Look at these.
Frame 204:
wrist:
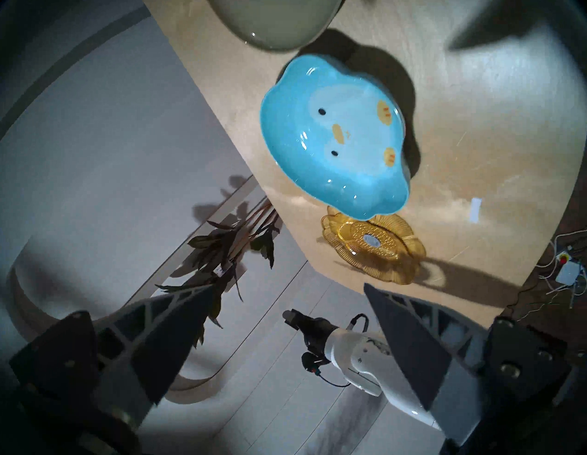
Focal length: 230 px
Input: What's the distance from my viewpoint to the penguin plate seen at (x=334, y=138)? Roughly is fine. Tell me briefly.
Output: It's about 32 centimeters away.
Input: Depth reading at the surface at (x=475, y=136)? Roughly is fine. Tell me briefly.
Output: Estimated at 20 centimeters.
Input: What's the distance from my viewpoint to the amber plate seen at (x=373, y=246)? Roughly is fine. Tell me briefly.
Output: The amber plate seen at (x=373, y=246) sits about 49 centimeters away.
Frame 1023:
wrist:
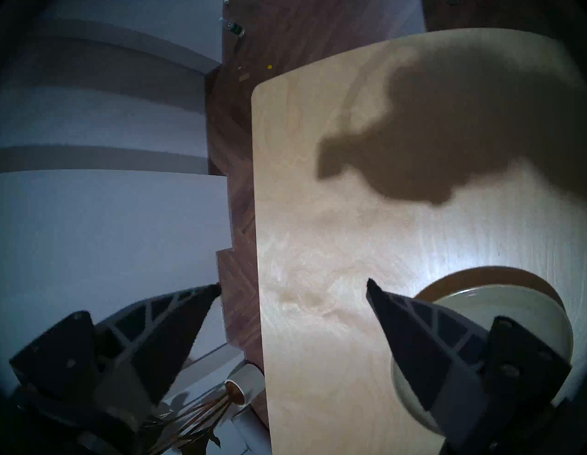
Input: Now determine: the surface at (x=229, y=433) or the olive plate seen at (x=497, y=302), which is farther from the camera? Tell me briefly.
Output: The surface at (x=229, y=433) is further away.
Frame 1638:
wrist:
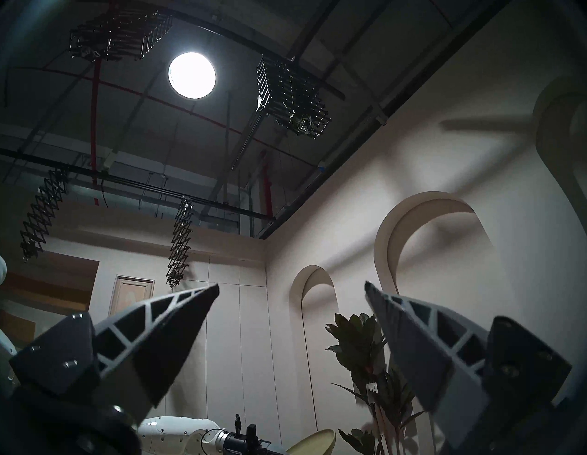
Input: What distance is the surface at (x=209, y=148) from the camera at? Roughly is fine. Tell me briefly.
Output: It's 417 centimeters away.
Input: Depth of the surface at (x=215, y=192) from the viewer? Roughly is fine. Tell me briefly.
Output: Roughly 463 centimeters.
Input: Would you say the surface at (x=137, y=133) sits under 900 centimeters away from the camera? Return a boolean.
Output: true
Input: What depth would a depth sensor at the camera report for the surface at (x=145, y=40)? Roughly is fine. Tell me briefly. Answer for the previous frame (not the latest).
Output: Roughly 102 centimeters.
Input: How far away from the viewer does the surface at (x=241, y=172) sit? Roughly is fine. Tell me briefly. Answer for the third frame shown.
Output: Somewhere near 472 centimeters.
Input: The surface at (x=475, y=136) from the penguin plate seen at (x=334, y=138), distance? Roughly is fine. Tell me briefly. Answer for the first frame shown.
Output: They're about 18 centimeters apart.
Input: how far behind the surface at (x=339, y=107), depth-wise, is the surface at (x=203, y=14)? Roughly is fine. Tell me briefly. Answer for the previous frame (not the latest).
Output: About 99 centimeters.
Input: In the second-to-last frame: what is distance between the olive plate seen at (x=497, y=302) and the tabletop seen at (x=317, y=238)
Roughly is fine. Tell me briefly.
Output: Somewhere around 21 centimeters.
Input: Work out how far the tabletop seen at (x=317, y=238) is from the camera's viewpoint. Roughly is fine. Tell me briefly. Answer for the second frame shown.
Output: It's 29 centimeters away.
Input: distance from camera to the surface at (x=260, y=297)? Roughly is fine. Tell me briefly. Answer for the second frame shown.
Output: Close to 37 centimeters.
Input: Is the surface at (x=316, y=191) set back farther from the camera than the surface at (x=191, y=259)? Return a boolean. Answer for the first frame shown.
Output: false
